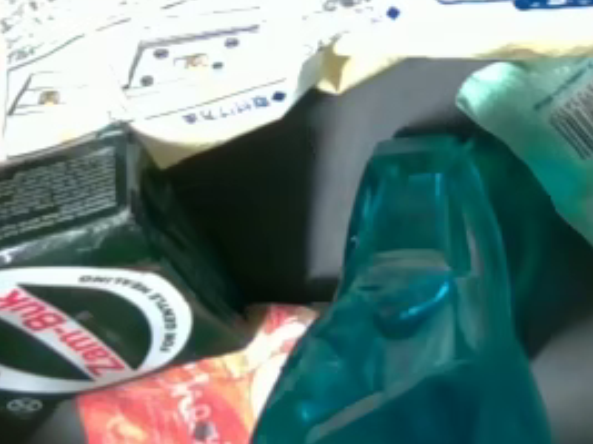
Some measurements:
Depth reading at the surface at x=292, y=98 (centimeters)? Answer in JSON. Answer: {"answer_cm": 14.7}
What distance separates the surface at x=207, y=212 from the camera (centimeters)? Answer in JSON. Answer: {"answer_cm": 20.0}
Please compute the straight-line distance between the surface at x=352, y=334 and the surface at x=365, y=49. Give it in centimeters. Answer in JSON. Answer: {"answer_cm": 7.0}
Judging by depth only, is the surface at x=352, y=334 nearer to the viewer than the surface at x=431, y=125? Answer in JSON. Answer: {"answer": true}
